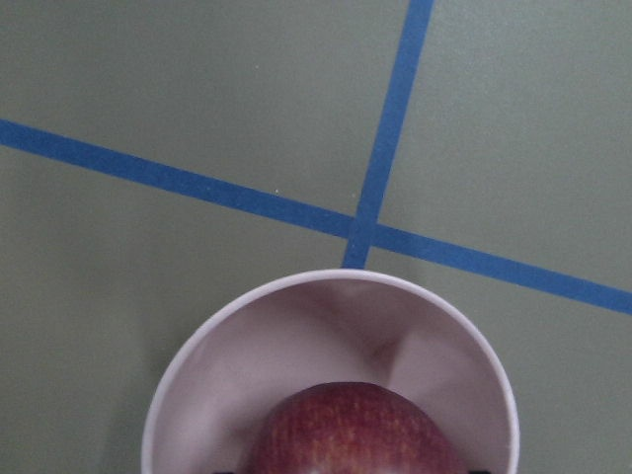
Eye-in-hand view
If I'm looking through this camera, how far away is point column 347, row 179? A rough figure will do. Answer in a sentence. Answer: It's 20 centimetres away.
Guess how far point column 304, row 263 is from the lens. A rough figure will do. Tell me briefly. Answer: 20 centimetres from the camera.
depth from camera for point column 214, row 386
A rough figure will do. Answer in a sentence. Answer: Point column 214, row 386 sits about 18 centimetres away.
